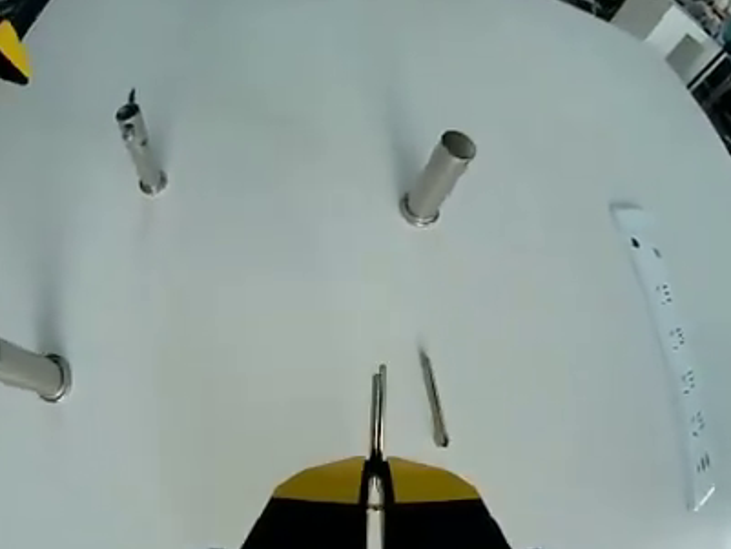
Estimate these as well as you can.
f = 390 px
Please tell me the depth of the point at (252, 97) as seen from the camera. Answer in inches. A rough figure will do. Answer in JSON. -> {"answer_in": 10}
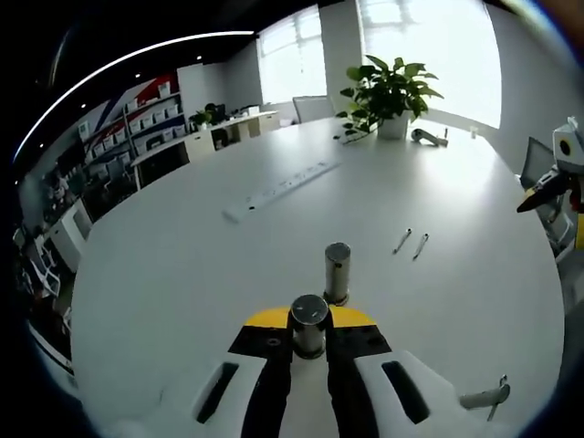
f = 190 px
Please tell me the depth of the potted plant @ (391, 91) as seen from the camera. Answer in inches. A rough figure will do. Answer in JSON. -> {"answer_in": 21}
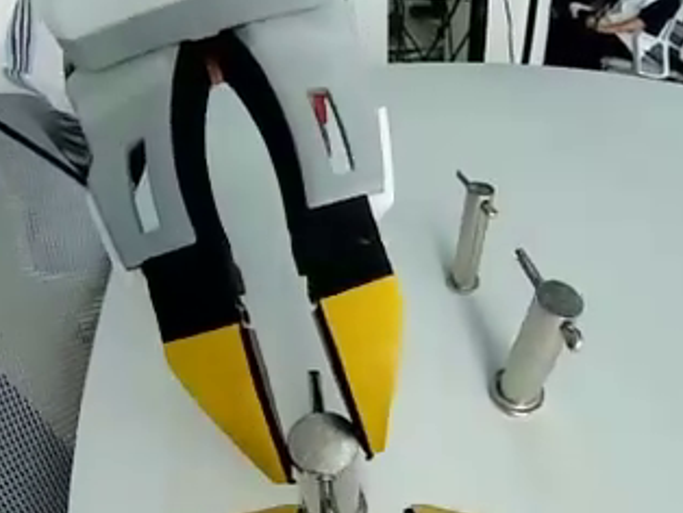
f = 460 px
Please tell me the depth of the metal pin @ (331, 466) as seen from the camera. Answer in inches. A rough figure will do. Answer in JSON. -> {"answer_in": 4}
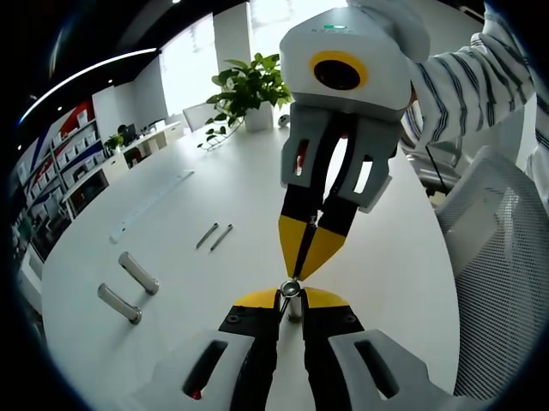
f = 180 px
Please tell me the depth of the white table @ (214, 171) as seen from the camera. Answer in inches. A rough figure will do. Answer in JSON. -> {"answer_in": 17}
